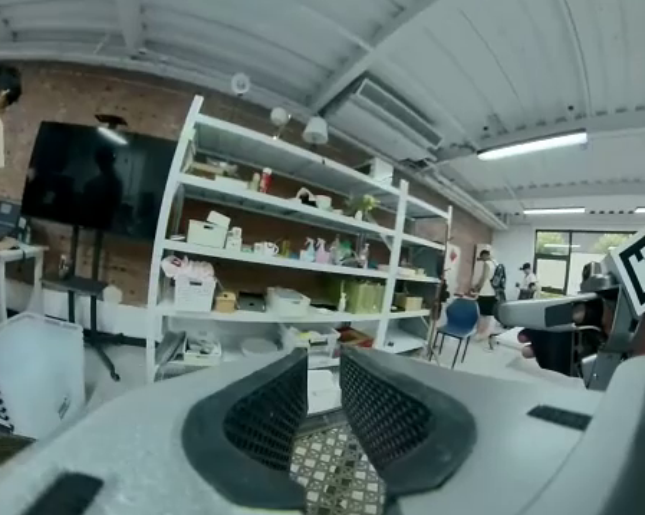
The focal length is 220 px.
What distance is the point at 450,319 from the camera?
8.485 ft

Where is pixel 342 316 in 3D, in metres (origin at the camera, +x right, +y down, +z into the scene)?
(0.173, 0.510, 1.850)

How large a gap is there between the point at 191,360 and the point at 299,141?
2228mm

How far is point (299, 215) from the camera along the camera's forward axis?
2.005m

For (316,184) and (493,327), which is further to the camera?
(493,327)

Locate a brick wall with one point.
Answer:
(69,105)

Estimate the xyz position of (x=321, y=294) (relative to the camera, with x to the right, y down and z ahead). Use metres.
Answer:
(-0.015, 0.414, 2.387)

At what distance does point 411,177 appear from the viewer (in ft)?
10.145

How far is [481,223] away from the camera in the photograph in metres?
4.683

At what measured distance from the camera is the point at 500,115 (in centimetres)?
167.8

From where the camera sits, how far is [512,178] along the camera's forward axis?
294.4 centimetres

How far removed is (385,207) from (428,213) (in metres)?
0.560

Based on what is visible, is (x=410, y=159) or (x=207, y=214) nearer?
(x=207, y=214)

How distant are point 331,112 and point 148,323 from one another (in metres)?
2.441

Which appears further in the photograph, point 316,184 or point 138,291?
point 316,184

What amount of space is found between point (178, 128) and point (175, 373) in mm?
1988

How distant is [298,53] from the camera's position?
4.903 ft

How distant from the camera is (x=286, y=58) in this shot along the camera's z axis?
1.560m
